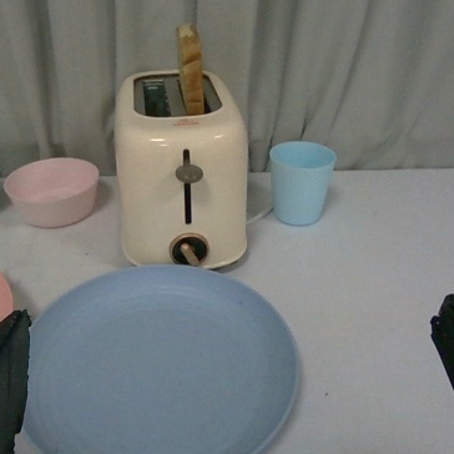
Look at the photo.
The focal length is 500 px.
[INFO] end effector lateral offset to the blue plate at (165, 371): 1.5 centimetres to the left.
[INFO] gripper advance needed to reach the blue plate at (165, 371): 20.9 centimetres.
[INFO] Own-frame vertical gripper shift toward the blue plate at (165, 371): Down.
